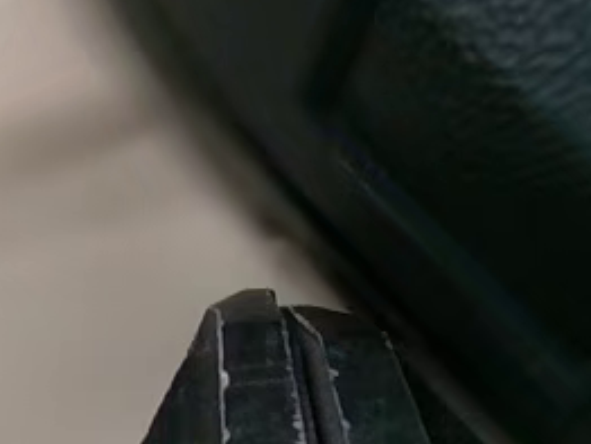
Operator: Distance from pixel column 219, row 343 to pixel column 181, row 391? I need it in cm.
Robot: roughly 0.6cm
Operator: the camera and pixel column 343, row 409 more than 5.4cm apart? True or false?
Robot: true
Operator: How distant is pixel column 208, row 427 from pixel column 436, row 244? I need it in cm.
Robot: roughly 2.5cm
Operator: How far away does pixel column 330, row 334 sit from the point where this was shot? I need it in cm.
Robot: roughly 7.6cm
